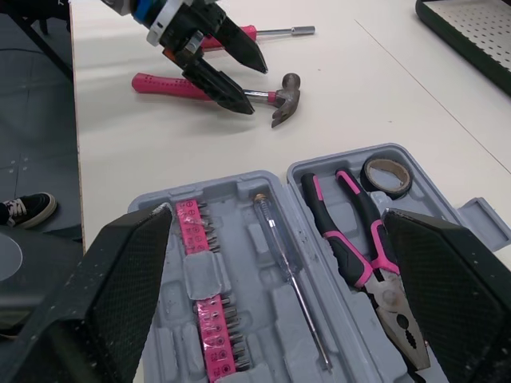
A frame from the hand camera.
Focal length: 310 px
What's the spatial distance between the tape roll located at column 380, row 163 and the thin screwdriver located at column 263, row 207? Tell me briefly.
=> Estimated: 11.9 centimetres.
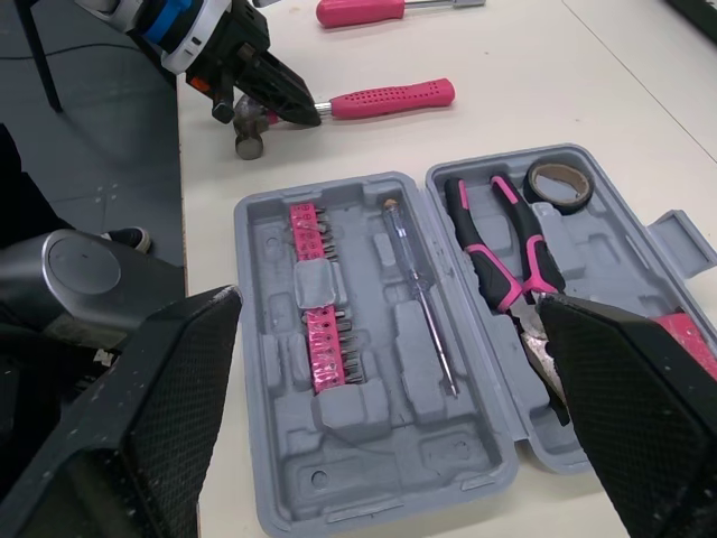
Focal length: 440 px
What's the spatial distance between the thin screwdriver located at column 392, row 213 and the tape roll located at column 553, row 173? Tell me briefly.
=> Estimated: 12.0 centimetres.
